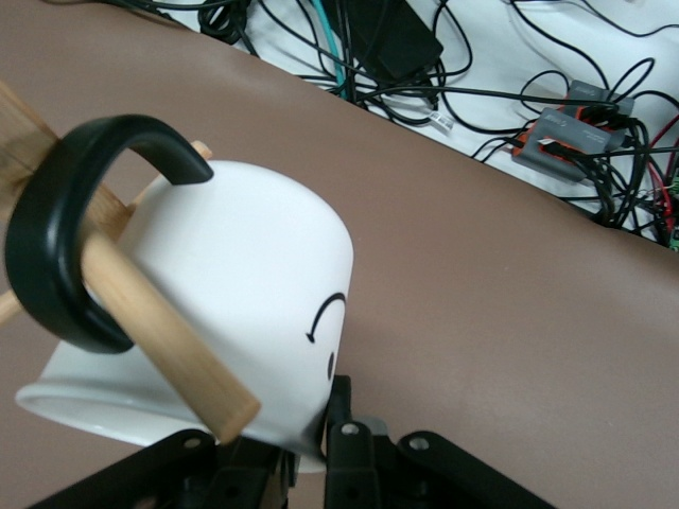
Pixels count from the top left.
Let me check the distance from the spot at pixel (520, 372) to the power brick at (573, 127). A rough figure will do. 297 mm
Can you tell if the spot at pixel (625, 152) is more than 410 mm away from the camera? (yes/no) yes
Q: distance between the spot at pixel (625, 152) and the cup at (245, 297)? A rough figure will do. 575 mm
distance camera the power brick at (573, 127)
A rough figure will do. 489 mm
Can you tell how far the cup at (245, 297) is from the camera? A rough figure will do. 123 mm
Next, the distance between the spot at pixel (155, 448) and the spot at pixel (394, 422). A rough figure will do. 347 mm
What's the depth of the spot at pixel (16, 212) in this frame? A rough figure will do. 88 mm
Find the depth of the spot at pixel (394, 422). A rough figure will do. 418 mm
